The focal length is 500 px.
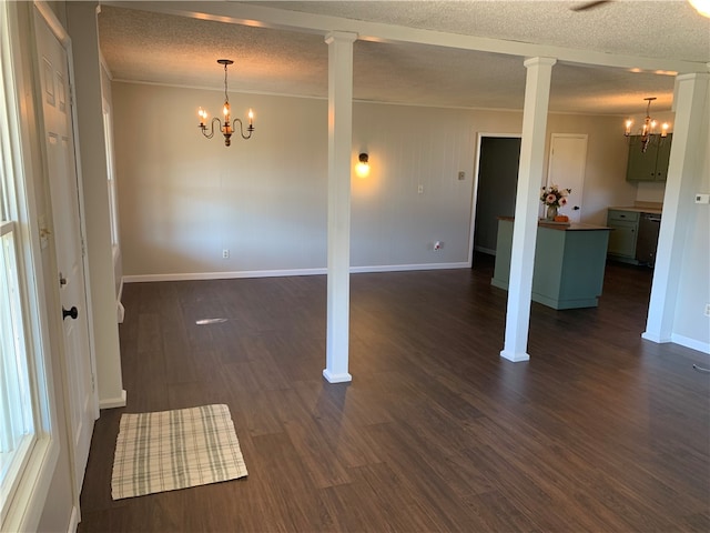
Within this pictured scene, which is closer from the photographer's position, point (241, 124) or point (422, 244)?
point (241, 124)

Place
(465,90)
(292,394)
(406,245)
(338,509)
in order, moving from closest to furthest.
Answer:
(338,509) → (292,394) → (465,90) → (406,245)

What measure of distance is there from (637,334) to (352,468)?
3.56 m

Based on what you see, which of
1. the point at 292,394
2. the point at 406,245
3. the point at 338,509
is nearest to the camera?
the point at 338,509

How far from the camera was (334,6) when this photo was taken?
2910 millimetres

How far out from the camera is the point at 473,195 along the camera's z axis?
7883 mm

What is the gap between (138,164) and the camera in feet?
20.1

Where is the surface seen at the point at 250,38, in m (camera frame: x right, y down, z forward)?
(-0.79, -1.72, 3.80)

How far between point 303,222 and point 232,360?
3366 mm

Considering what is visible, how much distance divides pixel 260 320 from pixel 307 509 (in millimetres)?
2859

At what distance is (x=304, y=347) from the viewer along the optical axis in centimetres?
425

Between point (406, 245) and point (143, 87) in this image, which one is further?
point (406, 245)

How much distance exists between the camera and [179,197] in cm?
635

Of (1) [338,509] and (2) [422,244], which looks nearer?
(1) [338,509]

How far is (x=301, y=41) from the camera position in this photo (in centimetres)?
384

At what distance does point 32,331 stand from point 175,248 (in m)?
5.01

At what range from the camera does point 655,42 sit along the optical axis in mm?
3562

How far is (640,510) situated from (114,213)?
5604 millimetres

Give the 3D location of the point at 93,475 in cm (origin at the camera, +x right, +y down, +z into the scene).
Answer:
(-125, 100, 242)

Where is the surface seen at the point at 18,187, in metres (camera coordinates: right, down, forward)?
(-1.03, -0.24, 1.54)

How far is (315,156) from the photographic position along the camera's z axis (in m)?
6.90

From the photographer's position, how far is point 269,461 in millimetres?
2584

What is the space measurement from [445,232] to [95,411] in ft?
19.3
